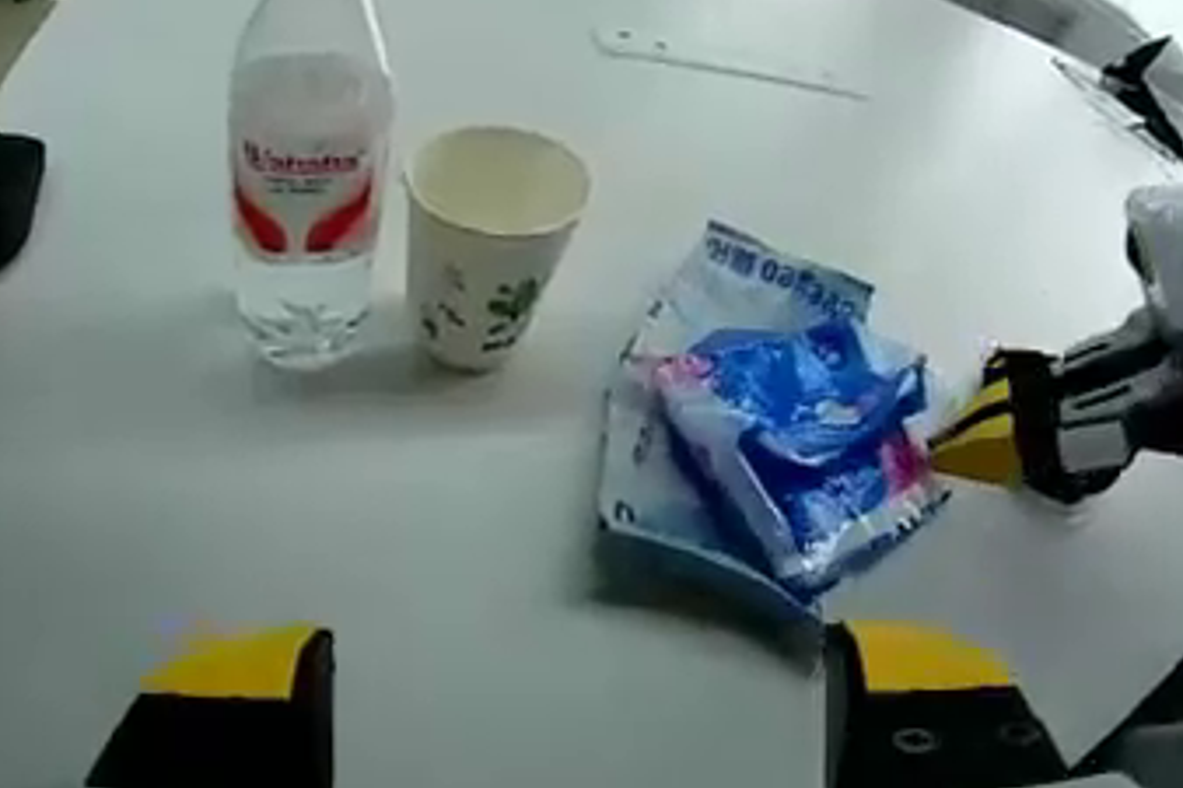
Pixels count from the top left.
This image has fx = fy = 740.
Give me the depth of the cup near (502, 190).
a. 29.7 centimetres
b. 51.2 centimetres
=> a.
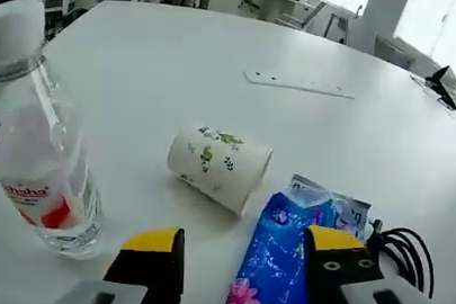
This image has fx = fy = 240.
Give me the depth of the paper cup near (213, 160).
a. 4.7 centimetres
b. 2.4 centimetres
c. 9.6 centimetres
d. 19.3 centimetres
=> d.
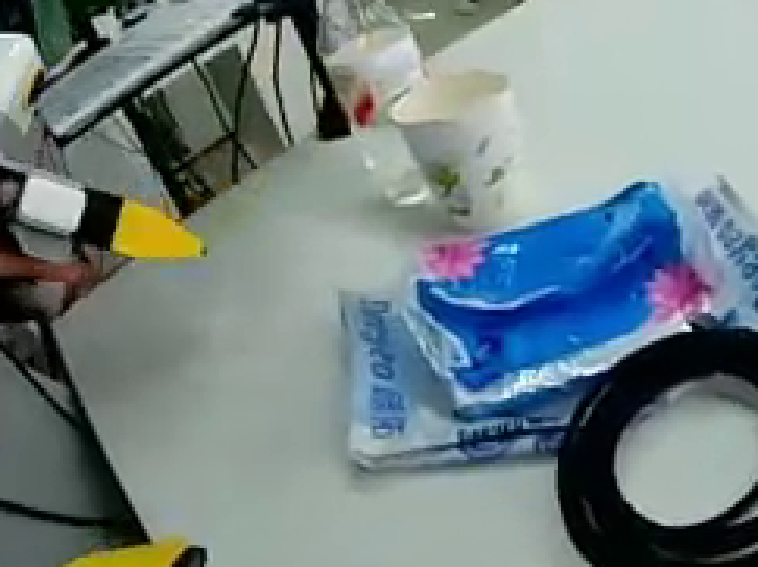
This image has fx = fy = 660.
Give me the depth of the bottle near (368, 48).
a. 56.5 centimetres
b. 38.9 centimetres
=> b.
